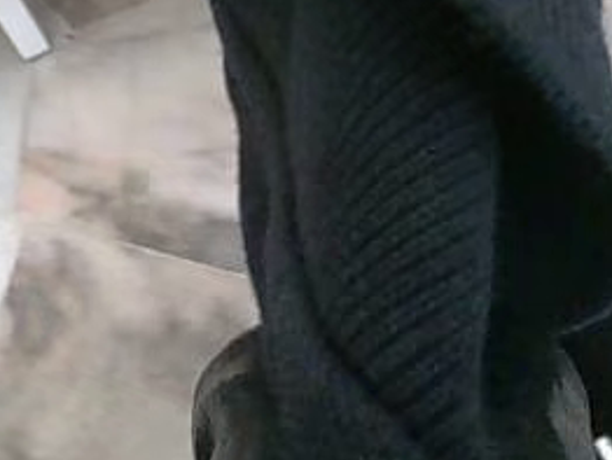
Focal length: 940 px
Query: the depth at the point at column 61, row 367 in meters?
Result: 0.87
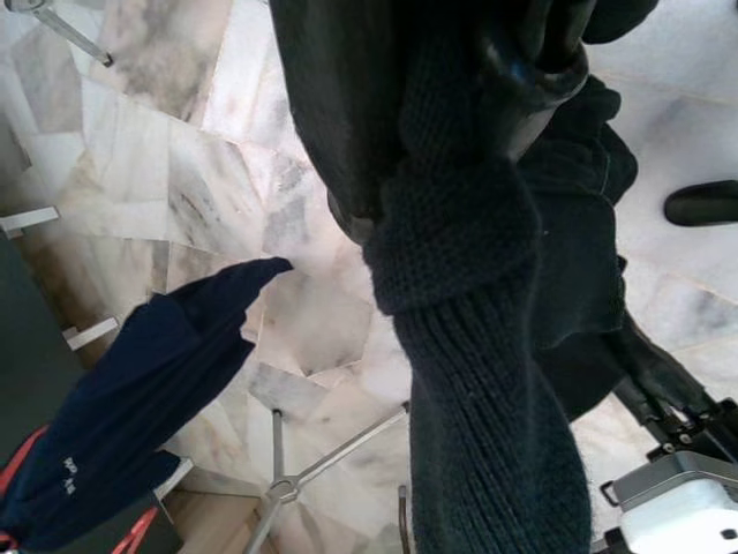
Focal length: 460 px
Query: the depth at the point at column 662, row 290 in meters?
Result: 0.80
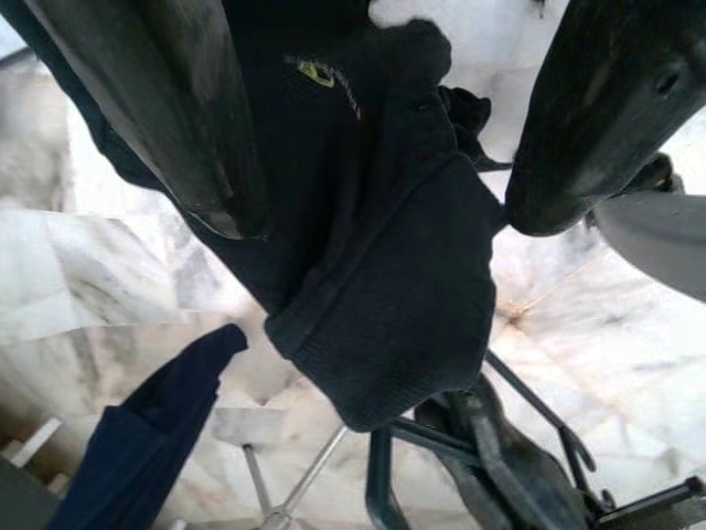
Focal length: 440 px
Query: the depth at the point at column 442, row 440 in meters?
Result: 0.18
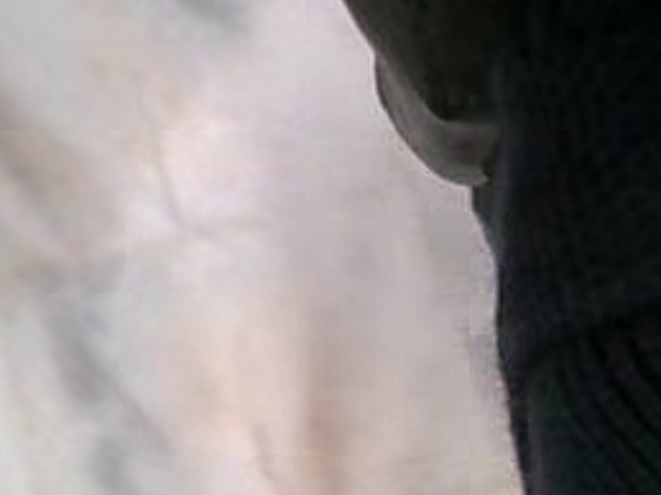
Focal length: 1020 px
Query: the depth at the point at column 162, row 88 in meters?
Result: 0.77
